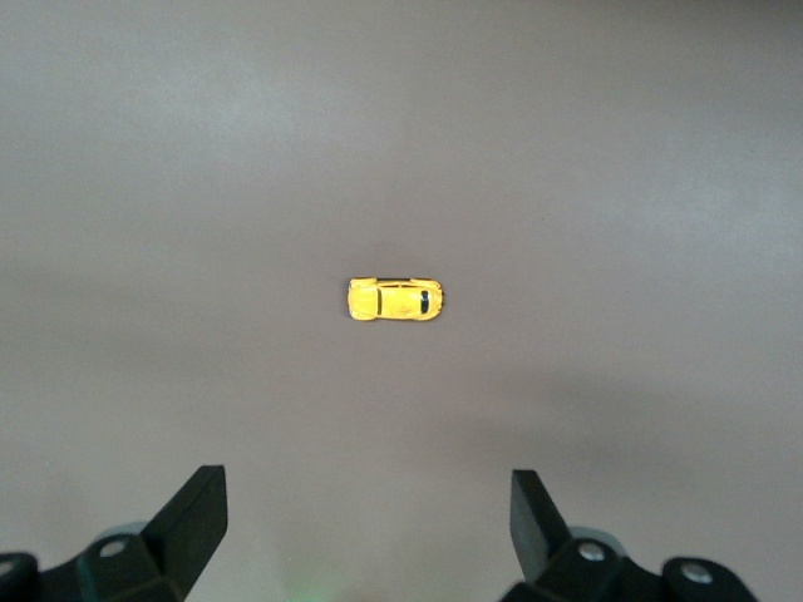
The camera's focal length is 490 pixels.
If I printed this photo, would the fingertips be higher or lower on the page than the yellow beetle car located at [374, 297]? Lower
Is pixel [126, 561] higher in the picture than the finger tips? No
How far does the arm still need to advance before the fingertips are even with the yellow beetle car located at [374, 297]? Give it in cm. About 37.7 centimetres
